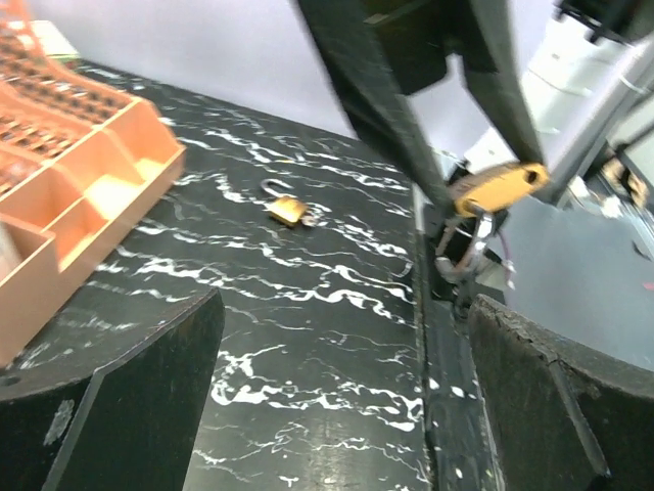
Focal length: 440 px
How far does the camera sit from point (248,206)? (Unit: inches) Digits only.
24.2
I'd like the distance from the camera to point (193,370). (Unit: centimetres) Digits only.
12.3
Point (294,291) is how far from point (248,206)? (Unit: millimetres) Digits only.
153
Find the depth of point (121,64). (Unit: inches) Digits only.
30.7
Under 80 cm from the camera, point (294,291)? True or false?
true
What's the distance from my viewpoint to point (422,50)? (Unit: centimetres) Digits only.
21.1
